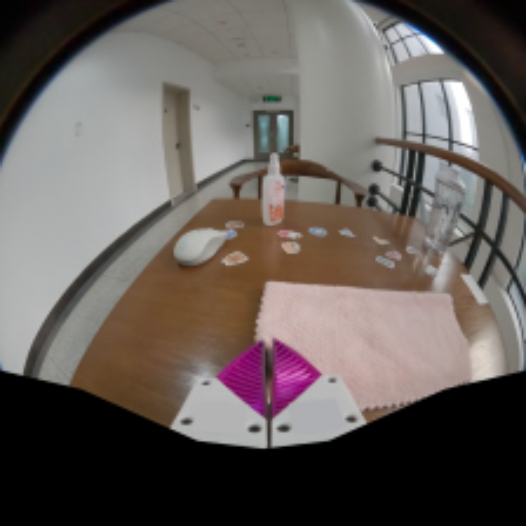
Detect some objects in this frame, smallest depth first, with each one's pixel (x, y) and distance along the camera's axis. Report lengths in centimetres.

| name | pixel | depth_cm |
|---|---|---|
| pink cloth | [390, 348] | 17.4 |
| white computer mouse | [196, 247] | 31.3 |
| small sticker | [235, 259] | 33.9 |
| small sticker | [290, 247] | 36.7 |
| clear plastic bottle | [273, 184] | 39.1 |
| wooden chair | [292, 167] | 103.8 |

